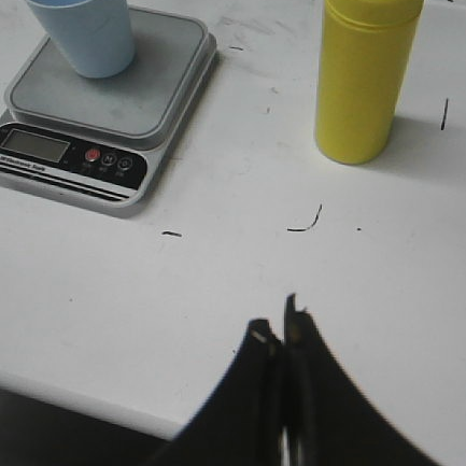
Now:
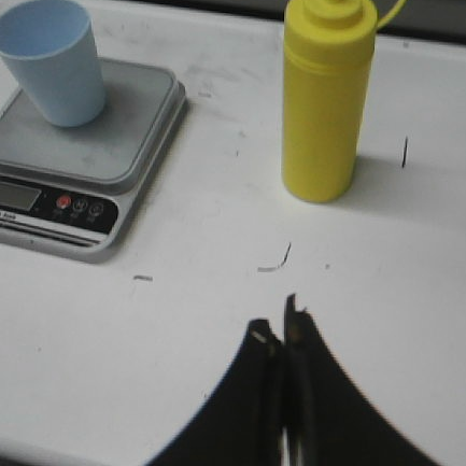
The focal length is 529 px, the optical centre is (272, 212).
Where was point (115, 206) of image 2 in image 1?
[144, 161]
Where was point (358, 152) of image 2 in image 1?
[396, 112]
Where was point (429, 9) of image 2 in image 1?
out of view
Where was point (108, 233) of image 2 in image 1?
[137, 188]
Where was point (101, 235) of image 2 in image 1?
[130, 190]
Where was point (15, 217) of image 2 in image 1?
[44, 169]
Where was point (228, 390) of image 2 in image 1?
on the gripper
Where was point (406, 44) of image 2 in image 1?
[451, 0]
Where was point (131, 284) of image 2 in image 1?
[160, 240]
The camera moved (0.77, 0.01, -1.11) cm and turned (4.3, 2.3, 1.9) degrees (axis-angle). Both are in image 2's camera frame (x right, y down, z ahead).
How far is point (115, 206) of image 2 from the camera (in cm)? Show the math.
Match in image 1: (144, 161)
Lens distortion: small
Without the rotation = (144, 161) rotated by (-4.3, -2.3, -1.9) degrees = (121, 205)
Parallax in x = 121 - 115 = 6 px, too small to triangulate
Estimated depth ~ 43.7 cm
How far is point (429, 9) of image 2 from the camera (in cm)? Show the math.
Match in image 1: out of view, so can't triangulate
Estimated depth ~ 57.3 cm
